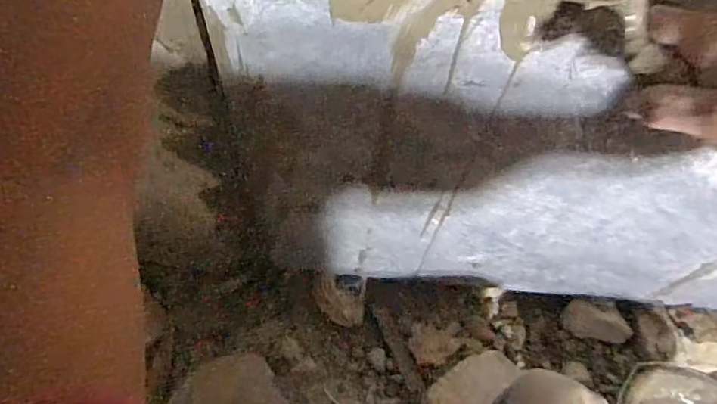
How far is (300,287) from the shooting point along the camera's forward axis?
34.29 inches

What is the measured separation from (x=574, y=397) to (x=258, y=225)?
497 mm

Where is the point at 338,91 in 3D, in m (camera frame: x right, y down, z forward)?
(-0.017, -0.094, 0.465)

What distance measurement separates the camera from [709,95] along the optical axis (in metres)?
0.288

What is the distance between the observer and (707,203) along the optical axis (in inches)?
22.72

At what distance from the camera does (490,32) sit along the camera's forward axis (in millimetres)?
380

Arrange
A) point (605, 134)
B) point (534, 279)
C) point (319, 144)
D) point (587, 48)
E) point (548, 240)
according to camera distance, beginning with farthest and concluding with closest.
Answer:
1. point (534, 279)
2. point (548, 240)
3. point (319, 144)
4. point (605, 134)
5. point (587, 48)

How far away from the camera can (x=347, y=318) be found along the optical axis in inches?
34.48

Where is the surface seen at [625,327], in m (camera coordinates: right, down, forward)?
(0.442, 0.207, 0.910)

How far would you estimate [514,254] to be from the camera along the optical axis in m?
0.751

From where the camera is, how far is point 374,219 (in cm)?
68.5

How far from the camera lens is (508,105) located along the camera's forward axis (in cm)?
45.2

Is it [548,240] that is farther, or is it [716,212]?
[548,240]

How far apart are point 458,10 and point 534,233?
38.5cm

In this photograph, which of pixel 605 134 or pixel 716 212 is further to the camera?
pixel 716 212

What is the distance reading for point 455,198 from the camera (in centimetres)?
61.7

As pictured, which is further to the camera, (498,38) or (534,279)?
(534,279)

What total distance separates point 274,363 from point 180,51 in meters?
0.525

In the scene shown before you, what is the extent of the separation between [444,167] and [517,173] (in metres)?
0.075

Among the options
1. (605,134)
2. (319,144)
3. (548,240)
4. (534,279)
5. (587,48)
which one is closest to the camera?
(587,48)

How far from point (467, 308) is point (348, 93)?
54.9cm

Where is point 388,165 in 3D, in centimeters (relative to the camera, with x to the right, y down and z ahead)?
(3.0, -3.7, 55.9)

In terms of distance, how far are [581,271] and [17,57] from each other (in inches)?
28.95
